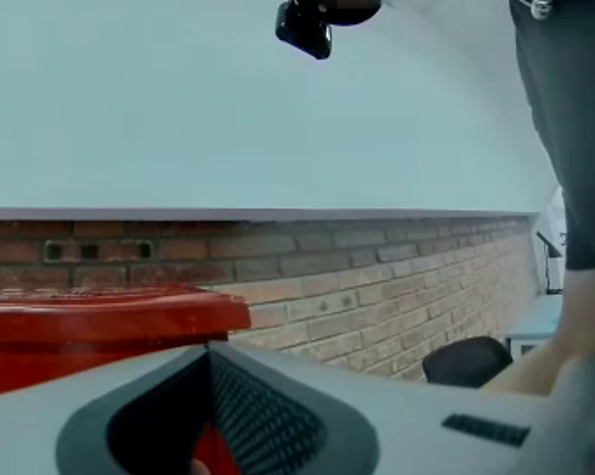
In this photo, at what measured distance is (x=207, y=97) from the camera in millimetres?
498

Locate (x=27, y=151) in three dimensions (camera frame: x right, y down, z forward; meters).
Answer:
(-0.443, -0.144, 0.277)

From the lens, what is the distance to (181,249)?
54.4 centimetres

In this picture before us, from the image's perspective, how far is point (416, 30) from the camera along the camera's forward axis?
4.527 feet

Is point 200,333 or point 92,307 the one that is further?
point 200,333

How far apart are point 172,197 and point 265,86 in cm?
37.8

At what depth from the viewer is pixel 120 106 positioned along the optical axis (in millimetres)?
386

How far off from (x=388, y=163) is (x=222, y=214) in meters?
0.542

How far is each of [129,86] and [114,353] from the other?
0.511m

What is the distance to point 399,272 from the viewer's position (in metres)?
0.920

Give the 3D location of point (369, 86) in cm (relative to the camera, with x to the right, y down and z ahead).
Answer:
(26.8, -49.7, 85.2)

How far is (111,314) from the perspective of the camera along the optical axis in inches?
5.02

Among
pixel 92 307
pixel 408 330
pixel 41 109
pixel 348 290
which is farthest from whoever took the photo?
pixel 408 330

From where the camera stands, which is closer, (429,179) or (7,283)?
(7,283)

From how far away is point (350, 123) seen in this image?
737mm

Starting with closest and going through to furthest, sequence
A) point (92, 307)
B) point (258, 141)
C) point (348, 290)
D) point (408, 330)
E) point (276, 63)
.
point (92, 307), point (258, 141), point (276, 63), point (348, 290), point (408, 330)

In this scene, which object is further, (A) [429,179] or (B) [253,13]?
(A) [429,179]

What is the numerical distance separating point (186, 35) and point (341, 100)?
46.3cm

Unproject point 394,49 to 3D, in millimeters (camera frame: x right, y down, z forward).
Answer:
(489, -817, 1077)

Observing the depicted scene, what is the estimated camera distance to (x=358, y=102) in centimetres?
79.1

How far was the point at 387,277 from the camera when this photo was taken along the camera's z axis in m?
0.880

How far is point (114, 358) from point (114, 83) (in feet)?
1.711

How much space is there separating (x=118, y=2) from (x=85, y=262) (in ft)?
2.165
